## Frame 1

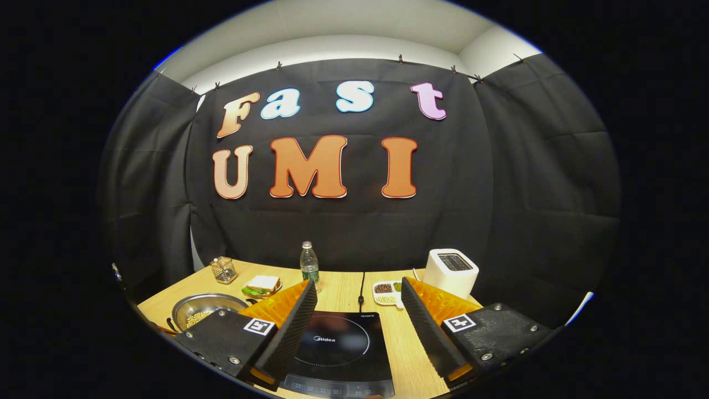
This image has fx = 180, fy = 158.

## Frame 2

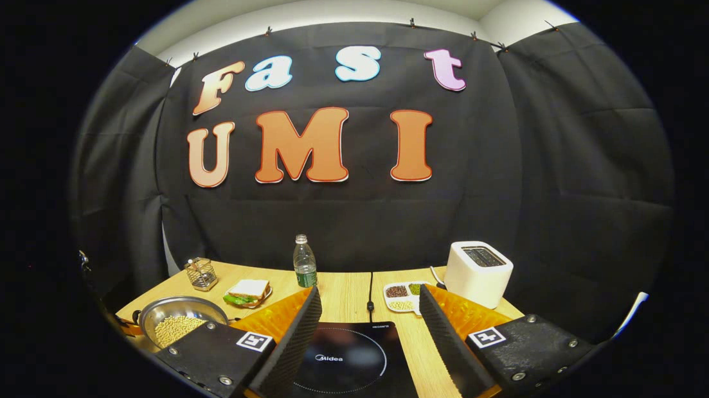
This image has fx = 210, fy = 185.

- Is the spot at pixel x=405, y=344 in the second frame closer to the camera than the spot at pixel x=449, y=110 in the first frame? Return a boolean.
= true
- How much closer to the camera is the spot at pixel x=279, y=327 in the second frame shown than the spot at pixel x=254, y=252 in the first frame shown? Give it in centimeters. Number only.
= 72.2
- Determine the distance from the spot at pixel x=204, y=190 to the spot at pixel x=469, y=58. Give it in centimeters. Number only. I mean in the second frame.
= 143.2
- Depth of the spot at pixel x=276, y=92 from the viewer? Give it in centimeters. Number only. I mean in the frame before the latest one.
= 72.2
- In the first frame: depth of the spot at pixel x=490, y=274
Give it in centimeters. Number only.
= 67.5
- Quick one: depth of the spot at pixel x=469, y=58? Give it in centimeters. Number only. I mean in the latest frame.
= 63.9
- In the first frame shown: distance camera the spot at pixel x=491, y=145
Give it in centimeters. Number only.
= 70.9
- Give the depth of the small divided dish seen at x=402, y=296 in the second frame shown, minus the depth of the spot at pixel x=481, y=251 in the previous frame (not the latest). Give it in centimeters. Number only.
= -24.8
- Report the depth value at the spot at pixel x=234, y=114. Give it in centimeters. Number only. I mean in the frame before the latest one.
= 72.6
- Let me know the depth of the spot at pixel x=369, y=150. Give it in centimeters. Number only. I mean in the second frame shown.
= 70.5
